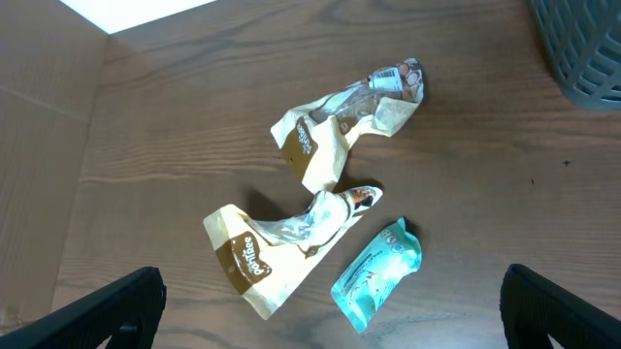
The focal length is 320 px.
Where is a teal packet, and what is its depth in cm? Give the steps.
Location: (389, 260)
Edge pixels: (343, 312), (412, 235)
Size in the image = sqrt((412 - 343)^2 + (312 - 235)^2) = 103 px
True size ≈ 11.6 cm
Depth = focal length * true size / size in the image = 320 * 11.6 / 103 = 36.0 cm
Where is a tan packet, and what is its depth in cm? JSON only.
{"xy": [317, 131], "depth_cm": 38.9}
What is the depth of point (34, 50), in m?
0.57
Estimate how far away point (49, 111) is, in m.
0.59
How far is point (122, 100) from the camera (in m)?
0.63
